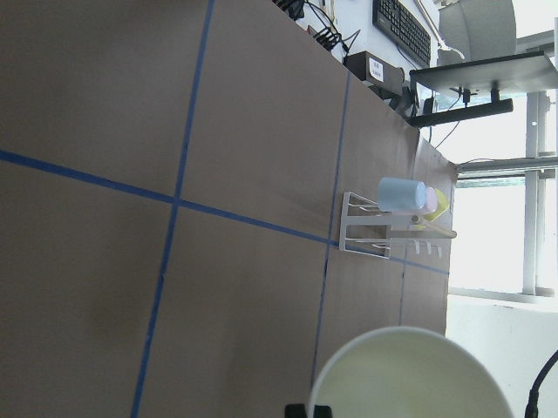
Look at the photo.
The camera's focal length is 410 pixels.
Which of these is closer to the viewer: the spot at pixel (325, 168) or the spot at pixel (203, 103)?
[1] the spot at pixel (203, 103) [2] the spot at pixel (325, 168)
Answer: [1]
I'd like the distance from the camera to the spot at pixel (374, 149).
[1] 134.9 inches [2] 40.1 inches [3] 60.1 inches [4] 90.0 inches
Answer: [2]
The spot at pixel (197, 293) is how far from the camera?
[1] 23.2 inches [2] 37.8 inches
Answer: [1]
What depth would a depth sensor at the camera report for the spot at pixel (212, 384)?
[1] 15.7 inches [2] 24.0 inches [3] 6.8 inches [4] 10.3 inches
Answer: [2]
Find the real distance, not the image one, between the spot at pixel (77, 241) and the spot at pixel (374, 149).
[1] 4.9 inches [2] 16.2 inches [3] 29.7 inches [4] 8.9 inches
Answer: [3]
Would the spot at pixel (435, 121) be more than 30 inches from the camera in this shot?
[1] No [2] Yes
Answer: [2]
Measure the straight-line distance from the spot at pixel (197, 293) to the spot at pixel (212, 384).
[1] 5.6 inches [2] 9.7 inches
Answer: [1]
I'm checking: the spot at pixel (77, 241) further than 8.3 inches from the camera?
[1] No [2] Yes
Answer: [2]
